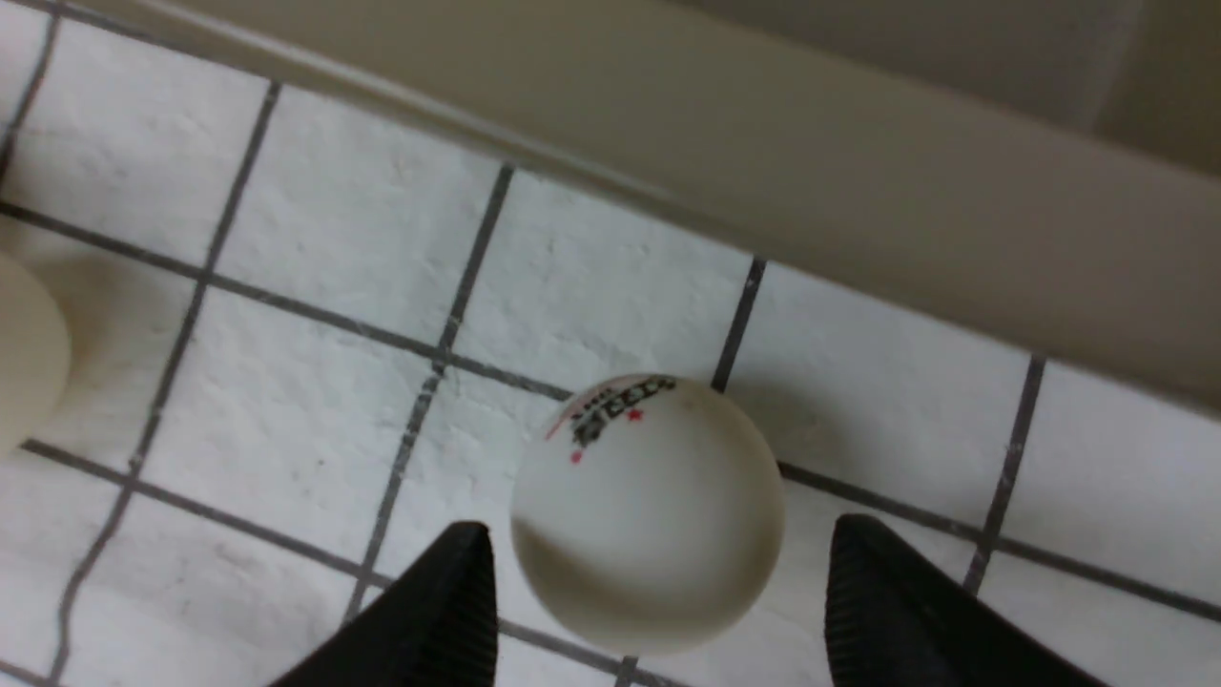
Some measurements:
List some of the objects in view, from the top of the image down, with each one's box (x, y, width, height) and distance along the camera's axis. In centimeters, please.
1. beige plastic box: [85, 0, 1136, 408], 6.0 cm
2. white ping pong ball: [0, 255, 71, 203], 14.1 cm
3. white ping pong ball: [511, 375, 273, 280], 10.9 cm

